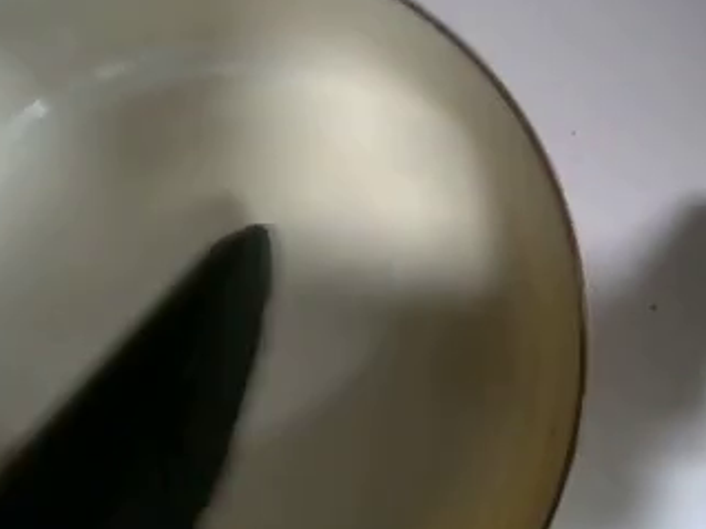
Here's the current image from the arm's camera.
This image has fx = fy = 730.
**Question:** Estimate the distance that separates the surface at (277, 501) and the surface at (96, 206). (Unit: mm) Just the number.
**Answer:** 78

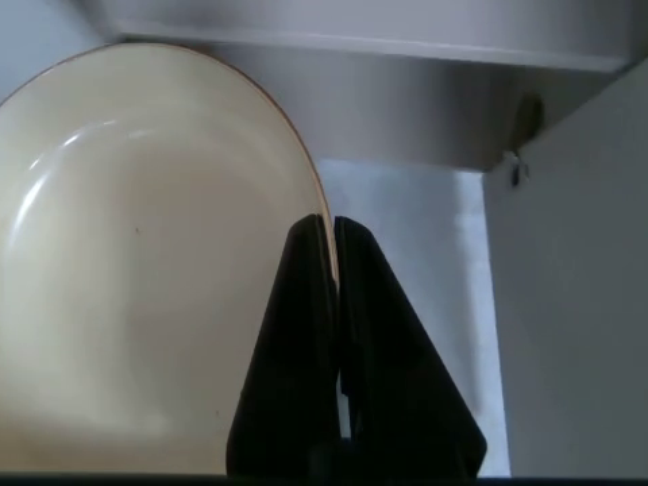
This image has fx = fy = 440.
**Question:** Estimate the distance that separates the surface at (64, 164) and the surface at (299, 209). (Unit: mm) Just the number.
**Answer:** 99

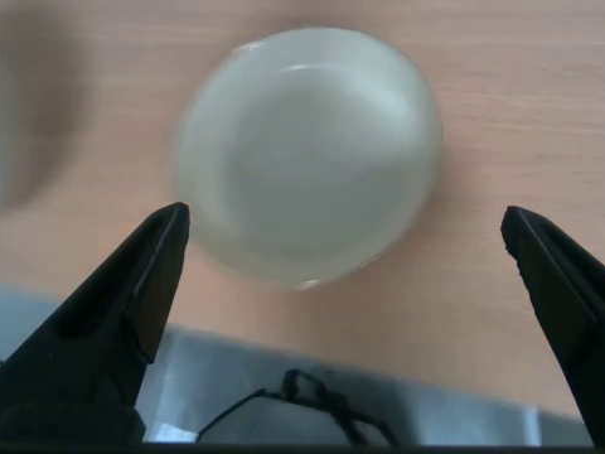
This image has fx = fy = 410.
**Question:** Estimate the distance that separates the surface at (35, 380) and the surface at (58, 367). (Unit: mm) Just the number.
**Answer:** 3

